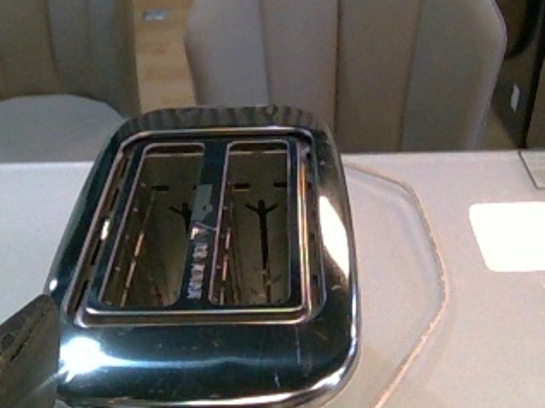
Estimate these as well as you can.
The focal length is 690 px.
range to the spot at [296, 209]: 0.37 meters.
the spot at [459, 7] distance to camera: 1.03 meters.
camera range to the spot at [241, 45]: 1.08 meters.
